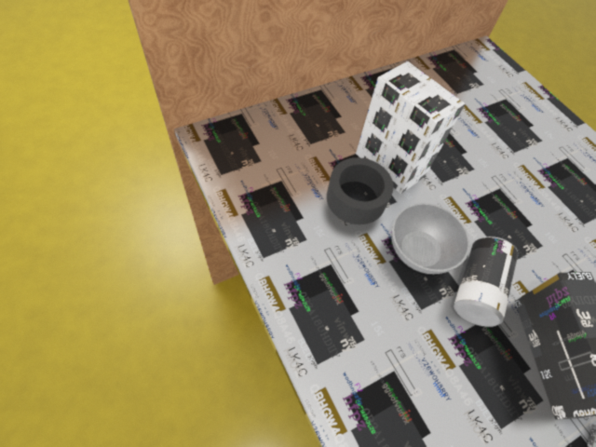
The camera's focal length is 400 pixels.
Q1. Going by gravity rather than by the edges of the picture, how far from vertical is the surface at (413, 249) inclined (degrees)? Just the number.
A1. 90

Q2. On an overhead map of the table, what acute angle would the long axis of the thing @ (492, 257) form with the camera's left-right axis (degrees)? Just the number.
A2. 63

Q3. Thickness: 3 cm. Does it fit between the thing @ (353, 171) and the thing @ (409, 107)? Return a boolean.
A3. False

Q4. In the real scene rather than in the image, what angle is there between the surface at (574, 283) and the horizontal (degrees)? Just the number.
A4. 0

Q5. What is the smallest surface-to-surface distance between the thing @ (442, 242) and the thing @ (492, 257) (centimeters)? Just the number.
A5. 1

